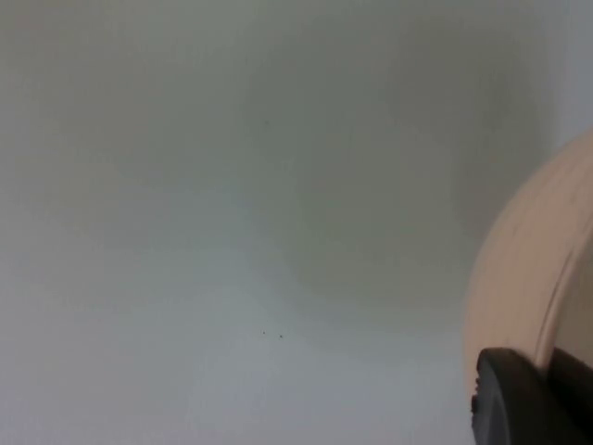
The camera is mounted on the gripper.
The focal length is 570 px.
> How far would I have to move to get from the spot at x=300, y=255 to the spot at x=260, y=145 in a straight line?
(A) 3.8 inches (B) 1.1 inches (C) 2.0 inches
(C)
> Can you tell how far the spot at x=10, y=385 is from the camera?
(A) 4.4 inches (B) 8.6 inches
(B)
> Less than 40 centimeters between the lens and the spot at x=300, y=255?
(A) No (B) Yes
(B)
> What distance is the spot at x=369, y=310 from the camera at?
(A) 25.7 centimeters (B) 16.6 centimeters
(A)
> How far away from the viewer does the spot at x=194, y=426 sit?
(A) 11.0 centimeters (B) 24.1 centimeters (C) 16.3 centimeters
(B)
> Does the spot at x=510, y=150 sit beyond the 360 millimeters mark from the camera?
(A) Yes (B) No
(B)
